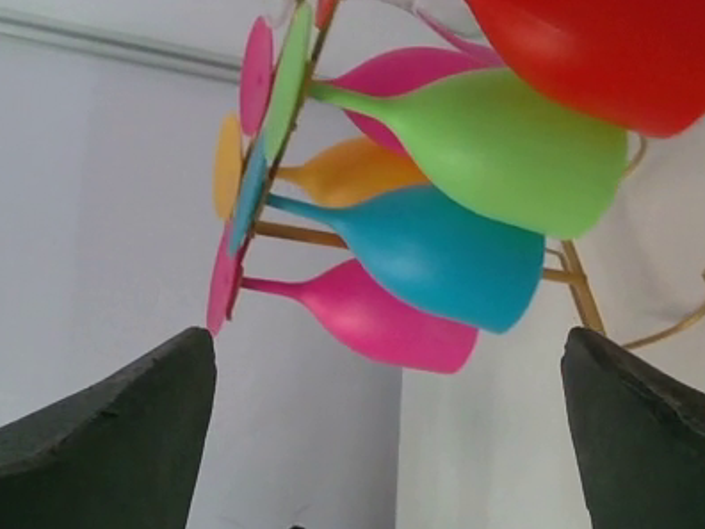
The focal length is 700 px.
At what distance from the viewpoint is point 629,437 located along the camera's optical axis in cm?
10.6

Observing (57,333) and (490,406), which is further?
(57,333)

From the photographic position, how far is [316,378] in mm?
1004

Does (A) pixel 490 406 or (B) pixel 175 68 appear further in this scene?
(B) pixel 175 68

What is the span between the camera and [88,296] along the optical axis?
0.904 meters

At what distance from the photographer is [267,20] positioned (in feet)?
1.371

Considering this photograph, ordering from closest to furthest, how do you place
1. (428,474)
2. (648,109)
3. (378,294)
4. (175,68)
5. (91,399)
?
(91,399) → (648,109) → (378,294) → (428,474) → (175,68)

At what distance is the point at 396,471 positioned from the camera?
1.035 m

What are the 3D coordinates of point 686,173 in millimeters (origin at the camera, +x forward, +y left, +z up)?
(533, -264, 72)

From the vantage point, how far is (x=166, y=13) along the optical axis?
2.823 feet

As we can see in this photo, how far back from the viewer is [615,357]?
119mm

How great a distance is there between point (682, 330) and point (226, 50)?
69.9 cm

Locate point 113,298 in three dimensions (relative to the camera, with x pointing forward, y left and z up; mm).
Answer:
(915, 307, -44)

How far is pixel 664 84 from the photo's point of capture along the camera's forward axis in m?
0.282

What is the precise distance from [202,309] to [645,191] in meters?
0.603

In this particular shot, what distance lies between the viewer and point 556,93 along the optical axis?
30.5cm

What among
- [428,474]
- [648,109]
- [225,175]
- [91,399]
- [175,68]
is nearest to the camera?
[91,399]

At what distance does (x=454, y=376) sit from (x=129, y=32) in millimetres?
608

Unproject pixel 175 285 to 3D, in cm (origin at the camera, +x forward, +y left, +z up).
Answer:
(94.5, 23.5, -2.9)

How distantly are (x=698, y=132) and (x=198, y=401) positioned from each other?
0.509 metres

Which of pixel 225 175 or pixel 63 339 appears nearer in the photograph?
pixel 225 175

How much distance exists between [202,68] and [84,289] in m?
0.336

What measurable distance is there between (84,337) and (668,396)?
0.889 metres
